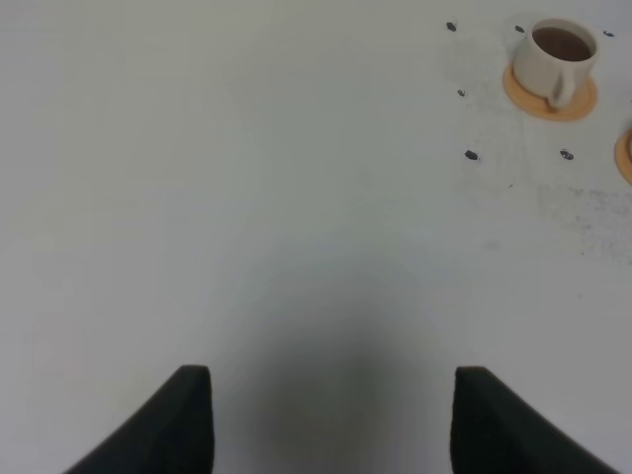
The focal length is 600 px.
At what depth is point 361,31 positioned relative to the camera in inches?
21.46

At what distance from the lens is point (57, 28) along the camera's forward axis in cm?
52.7

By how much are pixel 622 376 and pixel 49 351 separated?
1.103ft

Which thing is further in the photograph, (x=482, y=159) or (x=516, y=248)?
(x=482, y=159)

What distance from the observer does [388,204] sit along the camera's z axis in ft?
1.40

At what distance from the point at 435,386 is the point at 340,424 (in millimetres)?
61

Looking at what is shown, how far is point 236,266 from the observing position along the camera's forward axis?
0.39 metres

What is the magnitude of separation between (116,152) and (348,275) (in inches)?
7.75

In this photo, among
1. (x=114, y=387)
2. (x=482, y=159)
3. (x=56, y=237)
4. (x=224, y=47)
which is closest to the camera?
(x=114, y=387)

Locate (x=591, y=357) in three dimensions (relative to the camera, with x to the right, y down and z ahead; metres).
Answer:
(0.166, 0.075, 0.365)

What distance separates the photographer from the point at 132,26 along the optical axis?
21.02 inches

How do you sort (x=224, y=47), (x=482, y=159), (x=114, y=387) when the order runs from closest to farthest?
(x=114, y=387) < (x=482, y=159) < (x=224, y=47)

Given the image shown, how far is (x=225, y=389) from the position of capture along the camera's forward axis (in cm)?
34.2

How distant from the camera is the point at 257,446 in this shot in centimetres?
32.4

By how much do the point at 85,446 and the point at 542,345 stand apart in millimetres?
268

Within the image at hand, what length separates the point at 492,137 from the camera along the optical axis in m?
0.47

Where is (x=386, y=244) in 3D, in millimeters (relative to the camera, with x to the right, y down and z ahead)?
(49, 7, 407)

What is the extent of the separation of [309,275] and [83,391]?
5.86 inches

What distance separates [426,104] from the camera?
0.49 metres

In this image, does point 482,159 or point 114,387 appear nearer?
point 114,387

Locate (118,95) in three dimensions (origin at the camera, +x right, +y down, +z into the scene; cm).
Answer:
(-15.6, -11.0, 48.1)

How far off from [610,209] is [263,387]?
10.95 inches

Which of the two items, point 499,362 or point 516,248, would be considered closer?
point 499,362
